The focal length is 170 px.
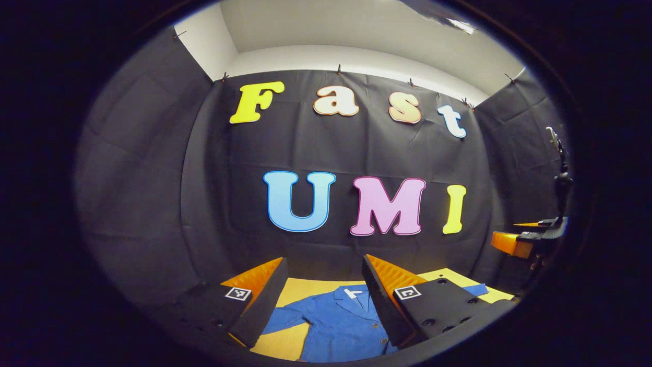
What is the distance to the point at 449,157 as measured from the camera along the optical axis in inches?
26.86

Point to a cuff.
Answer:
[477,290]

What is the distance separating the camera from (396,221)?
705 mm

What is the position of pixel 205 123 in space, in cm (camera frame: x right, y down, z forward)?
(-67.3, -38.7, 70.5)

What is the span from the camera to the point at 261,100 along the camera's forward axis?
29.41 inches

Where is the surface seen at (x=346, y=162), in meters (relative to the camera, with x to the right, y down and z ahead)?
(0.089, -0.104, 0.722)

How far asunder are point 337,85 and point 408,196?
0.727 meters

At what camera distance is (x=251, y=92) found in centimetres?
75.3

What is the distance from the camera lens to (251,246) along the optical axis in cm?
72.7

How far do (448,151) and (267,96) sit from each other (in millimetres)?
1008

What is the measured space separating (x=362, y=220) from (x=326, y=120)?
540 millimetres

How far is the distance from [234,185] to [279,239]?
0.376 m

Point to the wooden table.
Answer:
(297, 289)

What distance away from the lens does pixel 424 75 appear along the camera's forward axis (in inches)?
28.26

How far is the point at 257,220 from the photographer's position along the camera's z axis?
730 mm

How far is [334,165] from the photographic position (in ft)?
2.374

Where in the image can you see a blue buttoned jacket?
(333,322)
